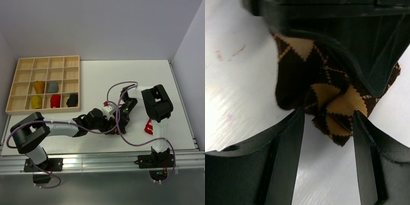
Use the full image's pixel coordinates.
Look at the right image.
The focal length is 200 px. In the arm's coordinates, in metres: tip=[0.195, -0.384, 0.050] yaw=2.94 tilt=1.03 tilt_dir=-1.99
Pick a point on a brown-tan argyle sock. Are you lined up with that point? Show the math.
Brown-tan argyle sock: pixel (301, 69)
Going straight down, the gripper lands at: (320, 113)
Offset right in the image ~ -0.017 m
Offset up in the image ~ 0.037 m
Image right, in the arm's axes = (cos(yaw), sin(yaw)) = (cos(2.94), sin(2.94)) = (-0.980, 0.200)
Image up, in the arm's axes = (-sin(yaw), cos(yaw)) = (-0.200, -0.980)
Move = offset right * image right + offset up * image up = -0.017 * (-0.980, 0.200) + 0.037 * (-0.200, -0.980) = (0.009, -0.040) m
New position = tip + move = (0.195, -0.384) + (0.009, -0.040) = (0.204, -0.424) m
Length of the move = sqrt(0.009**2 + (-0.040)**2) = 0.041 m
Lined up (within 0.02 m)? 0.041 >= 0.02, so no
